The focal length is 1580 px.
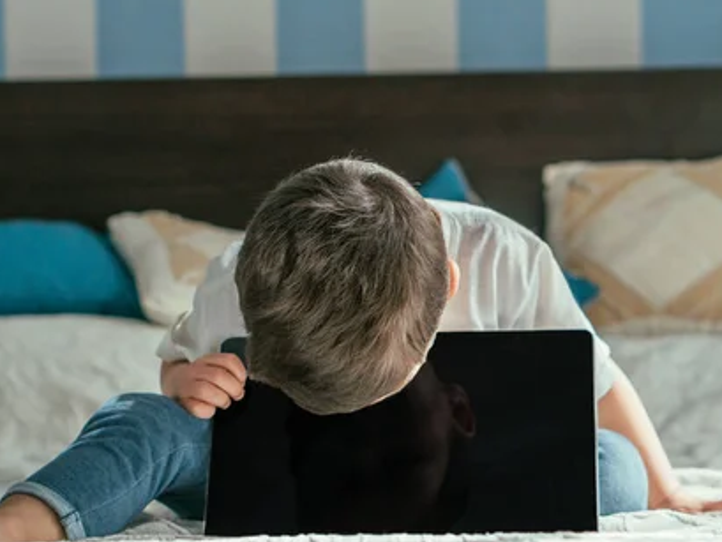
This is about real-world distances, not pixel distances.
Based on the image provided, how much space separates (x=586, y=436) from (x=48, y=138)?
6.45 feet

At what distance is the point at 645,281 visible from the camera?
2.82m

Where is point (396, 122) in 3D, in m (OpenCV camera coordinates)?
(0.07, -0.29, 3.11)

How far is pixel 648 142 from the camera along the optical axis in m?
3.11

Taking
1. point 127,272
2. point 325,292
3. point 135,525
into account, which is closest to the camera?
point 325,292

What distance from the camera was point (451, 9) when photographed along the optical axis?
3.28m

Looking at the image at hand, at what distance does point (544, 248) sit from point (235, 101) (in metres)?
1.56

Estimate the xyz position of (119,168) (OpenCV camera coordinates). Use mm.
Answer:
(-480, -203, 3124)

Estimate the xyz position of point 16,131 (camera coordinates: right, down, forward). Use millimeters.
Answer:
(-687, -278, 3133)

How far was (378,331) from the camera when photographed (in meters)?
1.24

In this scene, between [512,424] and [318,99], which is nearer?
[512,424]

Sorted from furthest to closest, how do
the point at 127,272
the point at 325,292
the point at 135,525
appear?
the point at 127,272 → the point at 135,525 → the point at 325,292

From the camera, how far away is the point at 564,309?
5.41 ft

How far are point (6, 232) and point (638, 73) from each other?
1.27 m

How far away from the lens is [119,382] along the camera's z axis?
8.01ft

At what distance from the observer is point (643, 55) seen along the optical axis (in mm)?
3291

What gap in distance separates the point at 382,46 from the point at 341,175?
2024 millimetres

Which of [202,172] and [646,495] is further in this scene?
[202,172]

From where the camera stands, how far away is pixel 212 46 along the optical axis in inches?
129

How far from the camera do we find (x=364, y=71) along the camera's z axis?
10.8 feet

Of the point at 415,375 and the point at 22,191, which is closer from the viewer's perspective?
the point at 415,375

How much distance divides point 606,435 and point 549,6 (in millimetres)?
1859

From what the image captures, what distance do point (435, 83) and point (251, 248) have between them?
1907 mm
